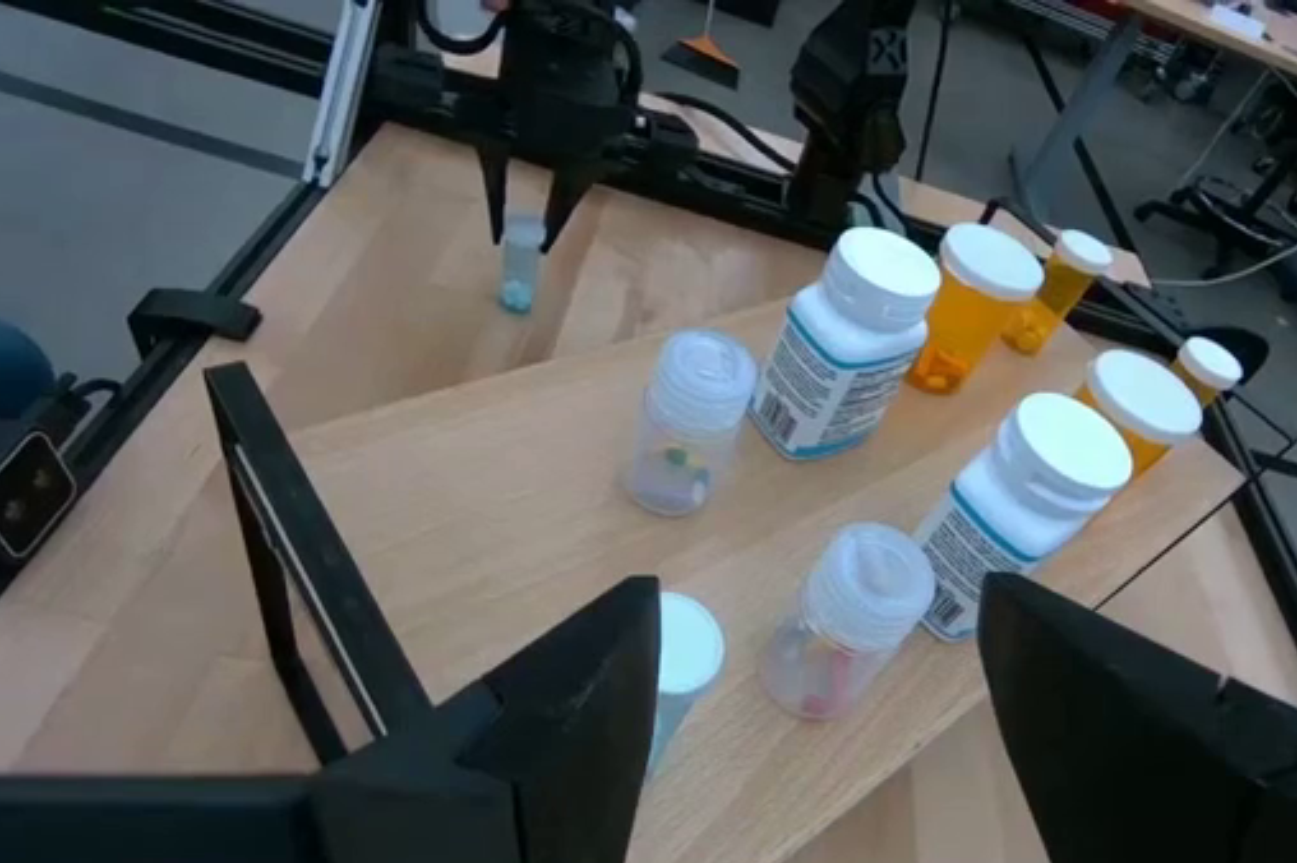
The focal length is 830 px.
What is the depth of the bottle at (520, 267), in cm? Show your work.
True size ≈ 6.4 cm
Endpoints: (518, 313), (524, 216)
Size in pixels = √((524 - 518)² + (313 - 216)²) = 97 px
Distance = focal length × true size / size in pixels = 830 × 6.4 / 97 = 54.8 cm
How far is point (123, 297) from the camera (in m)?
1.49
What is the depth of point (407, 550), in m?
0.25
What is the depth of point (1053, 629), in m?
0.09
